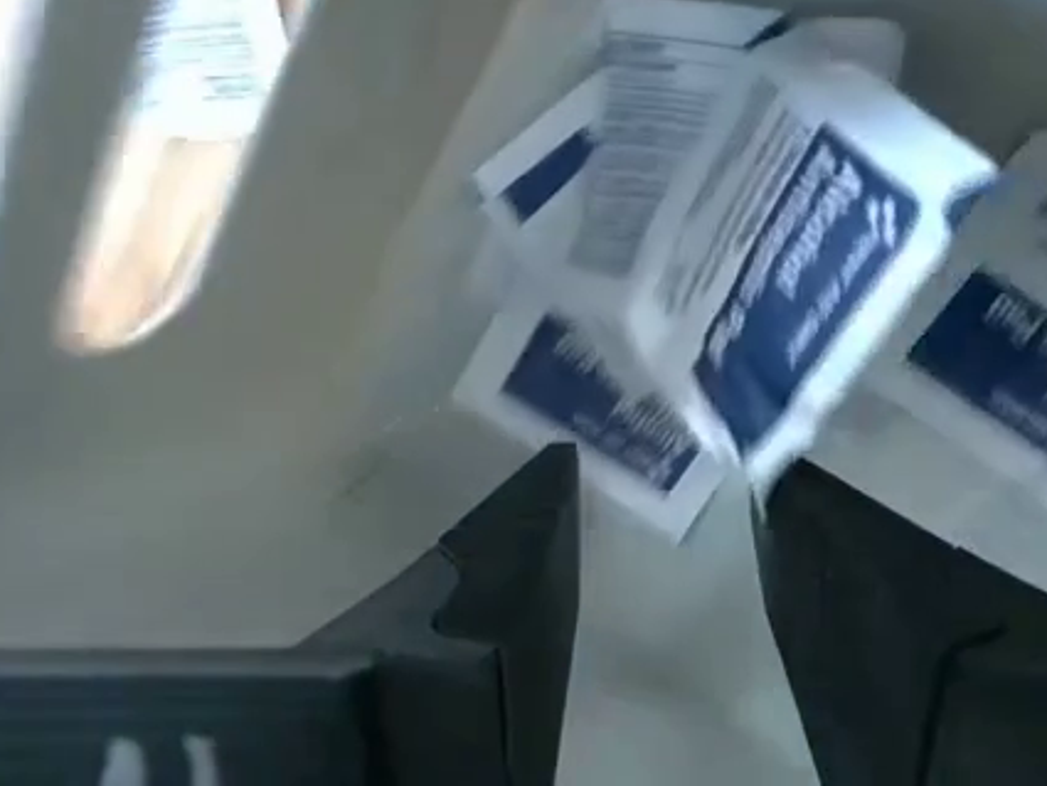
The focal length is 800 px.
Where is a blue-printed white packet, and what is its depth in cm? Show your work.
Location: (538, 383)
Edge pixels: (482, 343), (713, 490)
Span in the image = √((713 − 482)² + (490 − 343)²) = 274 px
Real span ≈ 5.1 cm
Distance from the camera = focal length × real span / span in the image = 800 × 5.1 / 274 = 14.9 cm
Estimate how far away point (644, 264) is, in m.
0.132
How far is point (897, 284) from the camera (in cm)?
8.2
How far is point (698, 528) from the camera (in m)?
0.153
